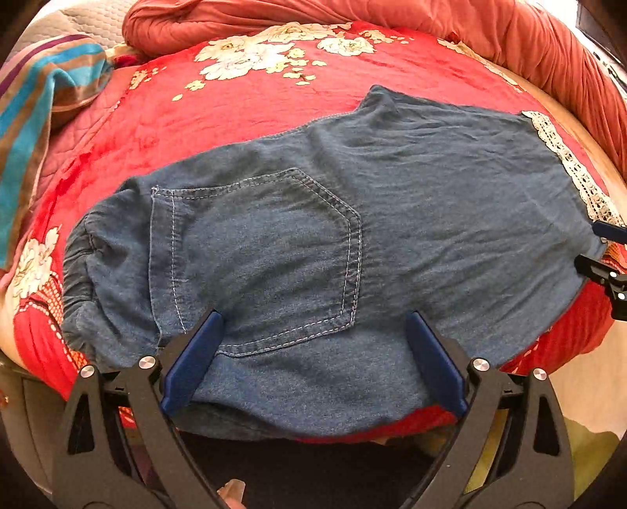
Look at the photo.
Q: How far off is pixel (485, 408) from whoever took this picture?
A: 0.044 metres
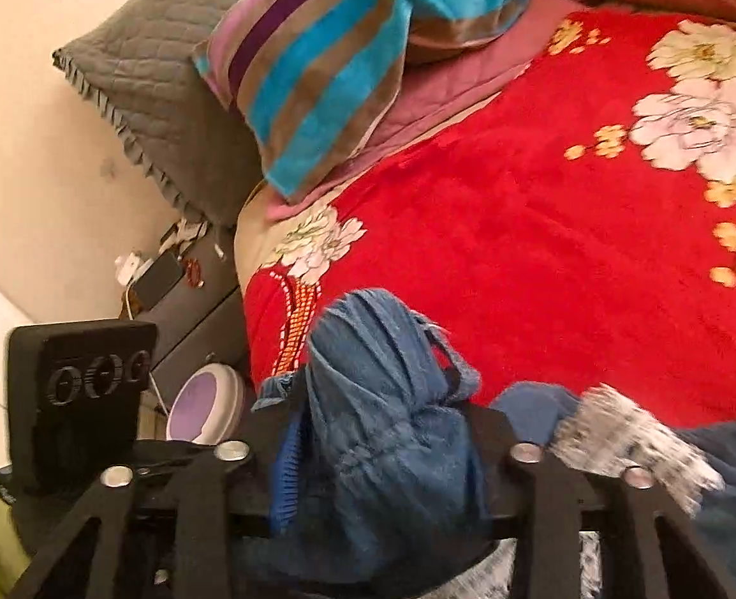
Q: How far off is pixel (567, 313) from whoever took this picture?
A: 0.218 metres
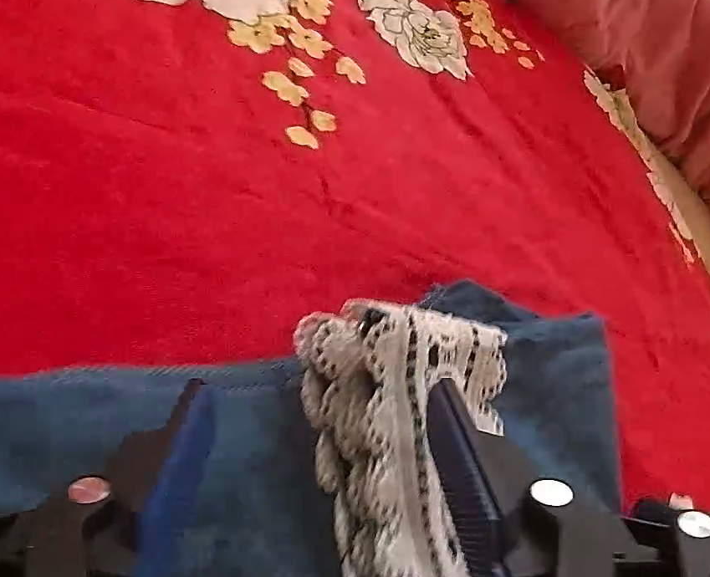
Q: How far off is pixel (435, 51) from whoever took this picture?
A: 0.352 metres
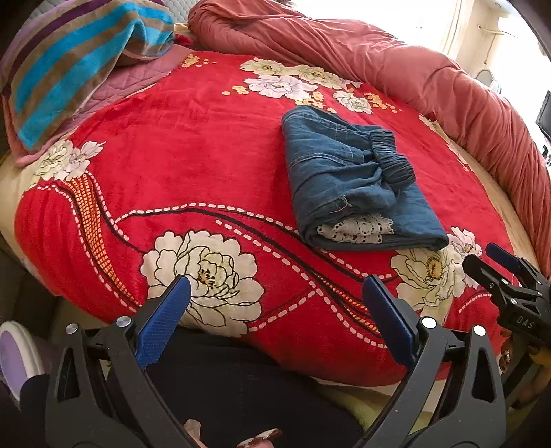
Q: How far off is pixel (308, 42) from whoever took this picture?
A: 0.492 metres
